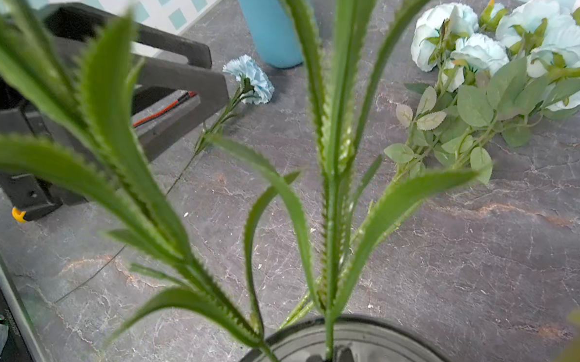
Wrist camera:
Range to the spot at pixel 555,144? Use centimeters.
Maybe 33.1 cm.
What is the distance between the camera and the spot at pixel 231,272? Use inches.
Somewhere near 14.5 in.
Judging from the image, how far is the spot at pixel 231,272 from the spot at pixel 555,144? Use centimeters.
Around 38.0 cm.
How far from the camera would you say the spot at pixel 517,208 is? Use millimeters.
That's 309 mm.
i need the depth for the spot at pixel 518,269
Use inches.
Maybe 11.1 in.
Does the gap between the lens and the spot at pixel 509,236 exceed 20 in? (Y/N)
N
